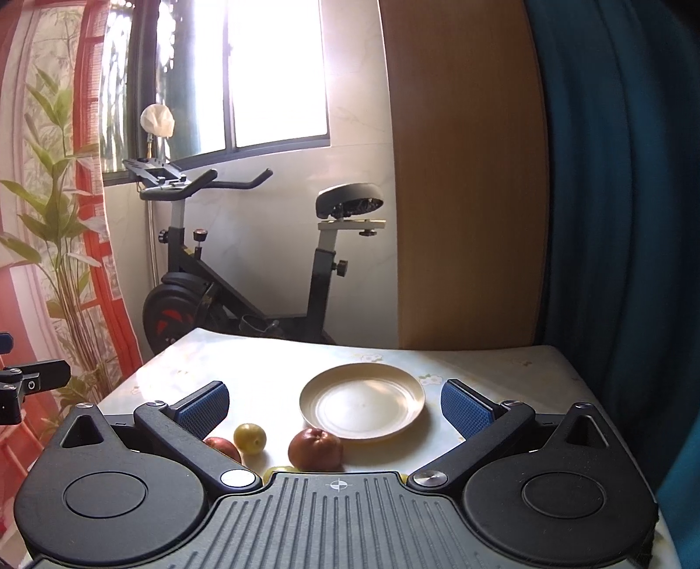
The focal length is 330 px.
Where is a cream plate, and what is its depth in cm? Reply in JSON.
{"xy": [358, 402], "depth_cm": 51.1}
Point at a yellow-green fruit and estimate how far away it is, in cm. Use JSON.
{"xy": [249, 435], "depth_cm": 40.0}
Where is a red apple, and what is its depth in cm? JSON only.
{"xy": [314, 449], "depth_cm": 36.2}
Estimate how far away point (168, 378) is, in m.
0.602
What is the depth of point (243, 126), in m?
1.313
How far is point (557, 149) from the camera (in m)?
0.471
